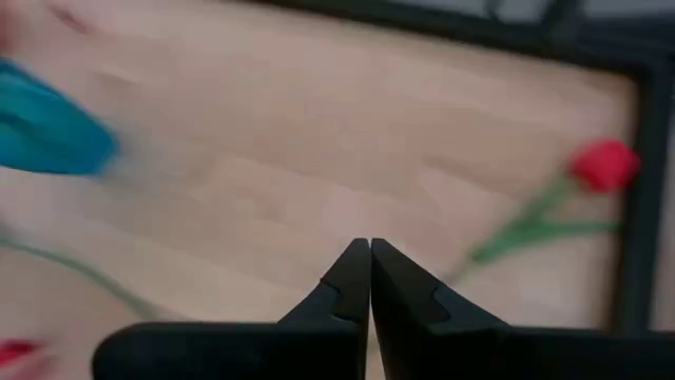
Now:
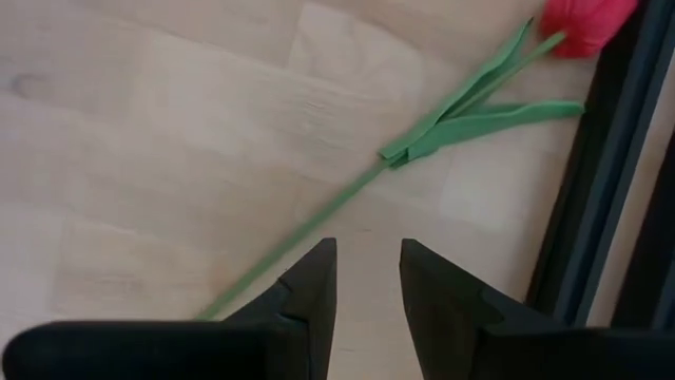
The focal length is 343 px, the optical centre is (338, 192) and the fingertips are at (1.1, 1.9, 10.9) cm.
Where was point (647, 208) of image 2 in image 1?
out of view
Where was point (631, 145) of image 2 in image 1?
[655, 250]
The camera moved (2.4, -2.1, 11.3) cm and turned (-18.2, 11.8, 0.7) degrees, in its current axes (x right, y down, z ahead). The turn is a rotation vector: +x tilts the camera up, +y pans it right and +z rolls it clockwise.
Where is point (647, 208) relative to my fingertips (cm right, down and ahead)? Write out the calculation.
Match in image 1: out of view, so can't triangulate
Depth ≈ 19.0 cm
Right of the camera ≈ 17.3 cm
Down from the camera ≈ 0.9 cm
From the fingertips = (right, down, depth) - fingertips = (17.3, 0.9, 19.0) - (1.1, 1.9, 10.9) = (16.2, -1.0, 8.1) cm
Between the fingers? no
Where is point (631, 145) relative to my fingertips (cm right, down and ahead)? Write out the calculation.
Match in image 1: (655, 250)
Lens distortion: small
With the camera's turn undone = (655, 250) rotated by (18.2, -11.8, -0.7) degrees = (543, 136)
Shift in x = 543 - 631 = -88 px
Pixels from centre = 543 - 338 = 205 px
Depth = (focal length * move right - pixels from centre * move ahead) / shift = (343 * 2.4 - 205 * 11.3) / (-88) = (823.2 - 2316.5) / (-88) = -1493.3 / (-88) = 17.0 cm
Right of the camera ≈ 14.7 cm
Down from the camera ≈ -2.4 cm
From the fingertips = (right, down, depth) - fingertips = (14.7, -2.4, 17.0) - (1.1, 1.9, 10.9) = (13.6, -4.3, 6.1) cm
Between the fingers? no
